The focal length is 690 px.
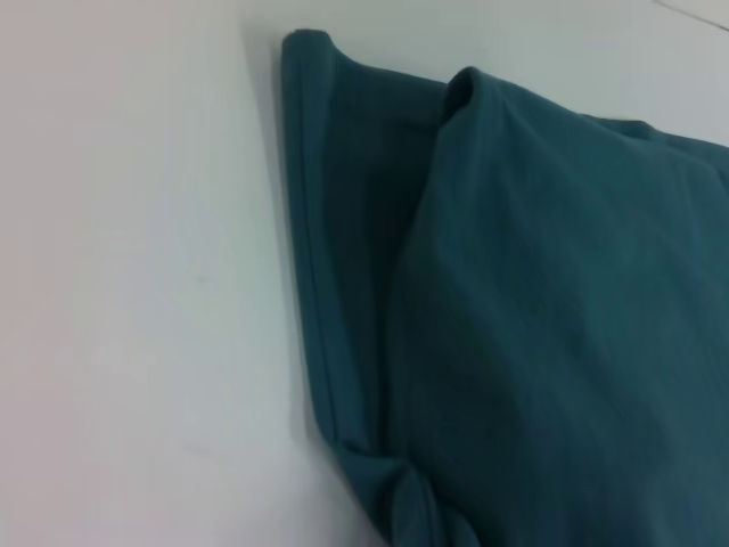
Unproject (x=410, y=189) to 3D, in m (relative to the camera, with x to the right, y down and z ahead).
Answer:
(0.019, -0.032, 0.250)

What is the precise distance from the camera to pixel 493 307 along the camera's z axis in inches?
8.70

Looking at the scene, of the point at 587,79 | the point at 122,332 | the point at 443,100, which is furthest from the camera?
the point at 587,79

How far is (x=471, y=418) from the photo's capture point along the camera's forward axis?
208 mm

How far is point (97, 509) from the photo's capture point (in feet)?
0.562

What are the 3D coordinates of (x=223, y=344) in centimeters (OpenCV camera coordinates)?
(-3.9, 1.9, 20.2)

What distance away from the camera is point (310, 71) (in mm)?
243

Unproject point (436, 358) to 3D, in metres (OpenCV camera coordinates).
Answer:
(0.025, 0.025, 0.215)

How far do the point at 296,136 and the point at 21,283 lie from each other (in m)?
0.099

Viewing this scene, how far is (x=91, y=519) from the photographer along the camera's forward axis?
6.69 inches

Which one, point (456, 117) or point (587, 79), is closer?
point (456, 117)

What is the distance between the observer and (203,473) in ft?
0.611

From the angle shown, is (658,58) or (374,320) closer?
(374,320)

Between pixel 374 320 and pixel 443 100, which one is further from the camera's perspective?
pixel 443 100

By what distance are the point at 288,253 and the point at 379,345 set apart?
4.2cm

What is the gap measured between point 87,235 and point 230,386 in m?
0.058

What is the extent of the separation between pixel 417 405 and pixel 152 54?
0.456ft

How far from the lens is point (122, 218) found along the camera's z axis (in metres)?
0.200

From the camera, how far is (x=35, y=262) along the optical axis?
7.24 inches

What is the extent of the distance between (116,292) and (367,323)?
0.077 metres

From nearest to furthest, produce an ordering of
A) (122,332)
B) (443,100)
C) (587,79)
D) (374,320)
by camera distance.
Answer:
(122,332) < (374,320) < (443,100) < (587,79)

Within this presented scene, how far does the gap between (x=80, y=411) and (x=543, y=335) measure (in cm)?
14.0

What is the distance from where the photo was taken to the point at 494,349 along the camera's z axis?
211 millimetres
